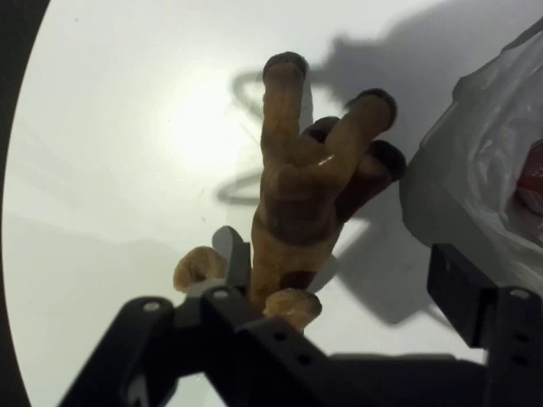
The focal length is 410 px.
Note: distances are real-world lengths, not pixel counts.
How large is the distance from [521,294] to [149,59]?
0.283 m

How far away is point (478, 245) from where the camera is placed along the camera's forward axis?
32.7cm

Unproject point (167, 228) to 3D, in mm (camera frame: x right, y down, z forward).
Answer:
(-86, 21, 342)

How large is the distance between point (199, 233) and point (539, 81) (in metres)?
0.260

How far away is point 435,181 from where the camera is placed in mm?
318

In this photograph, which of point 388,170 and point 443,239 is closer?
point 388,170

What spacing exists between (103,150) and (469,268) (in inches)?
11.14

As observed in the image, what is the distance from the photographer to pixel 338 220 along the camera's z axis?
0.975ft

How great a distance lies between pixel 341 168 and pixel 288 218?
4.2cm

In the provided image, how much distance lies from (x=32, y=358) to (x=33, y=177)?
0.173m

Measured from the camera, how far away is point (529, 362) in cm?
8.6

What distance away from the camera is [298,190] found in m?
0.229

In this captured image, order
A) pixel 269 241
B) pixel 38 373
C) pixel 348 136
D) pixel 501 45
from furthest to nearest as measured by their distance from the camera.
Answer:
pixel 38 373 > pixel 501 45 > pixel 269 241 > pixel 348 136

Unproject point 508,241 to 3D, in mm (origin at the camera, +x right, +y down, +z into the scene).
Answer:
(155, 25, 274)

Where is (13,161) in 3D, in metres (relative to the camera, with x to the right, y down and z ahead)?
(-0.211, -0.034, 0.336)

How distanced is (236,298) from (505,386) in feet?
0.223

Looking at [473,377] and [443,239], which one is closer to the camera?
[473,377]

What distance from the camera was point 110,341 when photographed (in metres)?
0.098

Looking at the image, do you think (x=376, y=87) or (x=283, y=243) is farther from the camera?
(x=376, y=87)

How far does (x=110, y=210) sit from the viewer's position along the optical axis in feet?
1.118

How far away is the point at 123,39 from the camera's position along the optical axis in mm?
307

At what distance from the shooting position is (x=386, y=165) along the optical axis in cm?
29.3

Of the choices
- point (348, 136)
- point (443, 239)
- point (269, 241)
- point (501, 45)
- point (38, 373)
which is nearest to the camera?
point (348, 136)
